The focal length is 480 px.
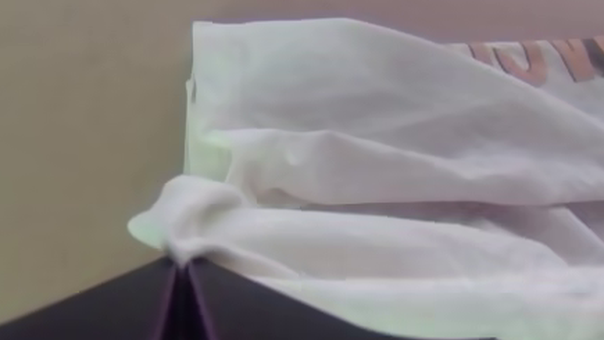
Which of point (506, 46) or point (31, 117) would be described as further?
point (506, 46)

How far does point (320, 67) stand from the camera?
11.19 inches

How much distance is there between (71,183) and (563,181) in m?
0.32

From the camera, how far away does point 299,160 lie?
10.53 inches

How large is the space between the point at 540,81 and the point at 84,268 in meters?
0.36

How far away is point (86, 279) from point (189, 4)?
20.7 cm

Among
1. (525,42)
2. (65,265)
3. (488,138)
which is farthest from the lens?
(525,42)

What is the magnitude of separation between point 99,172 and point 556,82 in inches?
13.78

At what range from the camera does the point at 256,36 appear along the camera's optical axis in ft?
0.93

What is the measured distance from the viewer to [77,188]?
271 mm

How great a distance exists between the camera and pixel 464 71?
0.29 meters

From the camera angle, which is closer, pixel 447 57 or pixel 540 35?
pixel 447 57

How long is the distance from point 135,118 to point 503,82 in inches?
9.62

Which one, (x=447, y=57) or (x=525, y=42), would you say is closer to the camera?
(x=447, y=57)

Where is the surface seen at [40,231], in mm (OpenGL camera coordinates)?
(-156, -39, -258)

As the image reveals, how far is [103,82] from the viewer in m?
0.30

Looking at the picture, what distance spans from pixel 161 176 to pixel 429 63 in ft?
0.60

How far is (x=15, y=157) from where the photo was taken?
10.60 inches

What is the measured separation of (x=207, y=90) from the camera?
0.27m

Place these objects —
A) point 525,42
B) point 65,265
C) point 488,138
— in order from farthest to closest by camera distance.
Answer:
point 525,42, point 488,138, point 65,265

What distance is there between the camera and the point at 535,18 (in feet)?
1.27

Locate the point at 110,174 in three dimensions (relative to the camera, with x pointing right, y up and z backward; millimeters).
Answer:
(-117, -3, -277)

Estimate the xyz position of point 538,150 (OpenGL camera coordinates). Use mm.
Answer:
(163, 11, -298)
